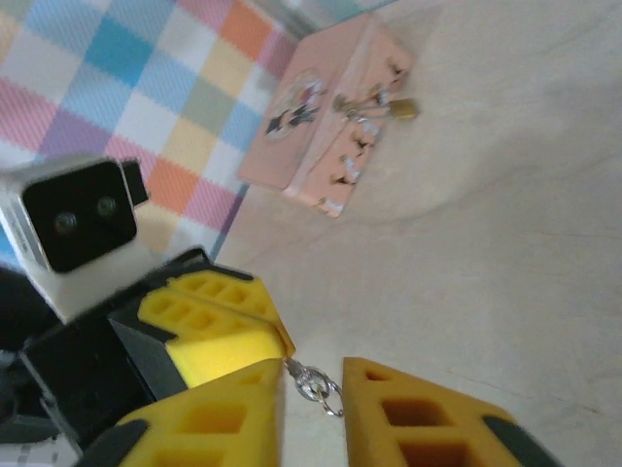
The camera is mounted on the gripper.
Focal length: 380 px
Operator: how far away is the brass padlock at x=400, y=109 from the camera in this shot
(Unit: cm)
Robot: The depth is 45.3 centimetres.
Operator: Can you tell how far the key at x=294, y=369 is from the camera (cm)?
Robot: Close to 13.8 centimetres.
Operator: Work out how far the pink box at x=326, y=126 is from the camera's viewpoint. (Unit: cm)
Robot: Maybe 44.8 centimetres.
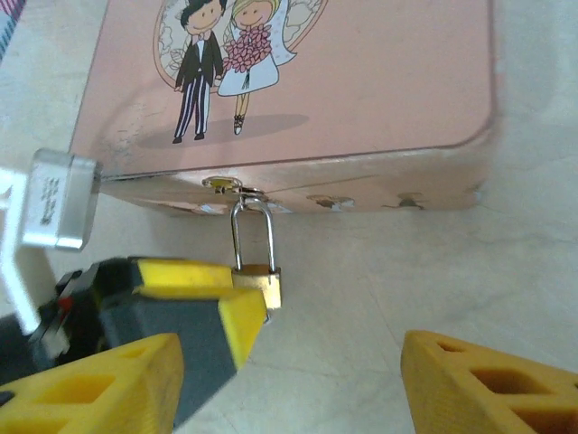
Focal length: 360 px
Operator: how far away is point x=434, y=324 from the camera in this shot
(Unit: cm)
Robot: The depth is 19.0 centimetres.
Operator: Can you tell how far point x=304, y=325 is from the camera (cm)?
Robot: Close to 22.2 centimetres.
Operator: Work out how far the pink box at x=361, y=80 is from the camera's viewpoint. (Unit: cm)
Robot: Maybe 14.6 centimetres.
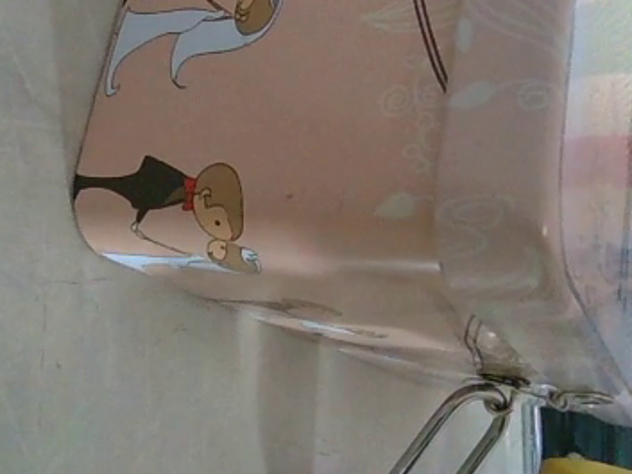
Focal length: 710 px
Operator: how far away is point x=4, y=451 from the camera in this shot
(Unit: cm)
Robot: The depth is 11.8 centimetres.
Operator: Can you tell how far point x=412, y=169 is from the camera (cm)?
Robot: Close to 10.0 centimetres.
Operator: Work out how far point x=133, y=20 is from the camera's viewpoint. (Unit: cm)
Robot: Maybe 13.3 centimetres.
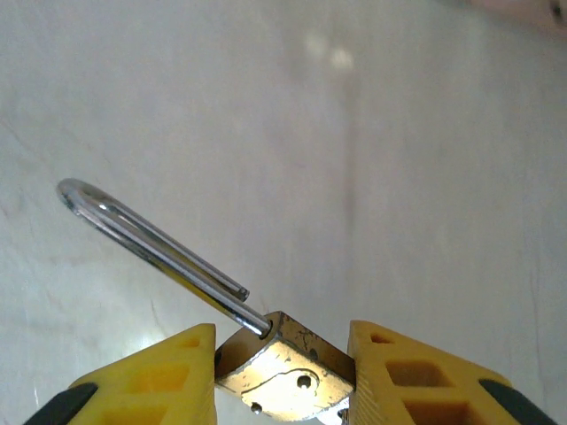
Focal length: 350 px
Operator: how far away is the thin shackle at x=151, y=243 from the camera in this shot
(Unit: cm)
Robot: The depth is 5.8 centimetres.
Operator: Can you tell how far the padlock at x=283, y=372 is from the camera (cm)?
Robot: Close to 7.0 centimetres.
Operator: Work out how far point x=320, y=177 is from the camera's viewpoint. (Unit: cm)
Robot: Maybe 12.5 centimetres.
